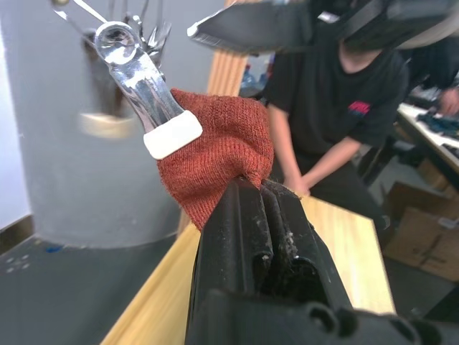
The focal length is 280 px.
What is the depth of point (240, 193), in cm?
7.6
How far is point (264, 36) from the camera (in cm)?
15.1
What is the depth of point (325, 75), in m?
0.845
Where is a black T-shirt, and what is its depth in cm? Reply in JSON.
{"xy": [332, 104], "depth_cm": 86.6}
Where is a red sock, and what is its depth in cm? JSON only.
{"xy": [233, 147], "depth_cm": 10.1}
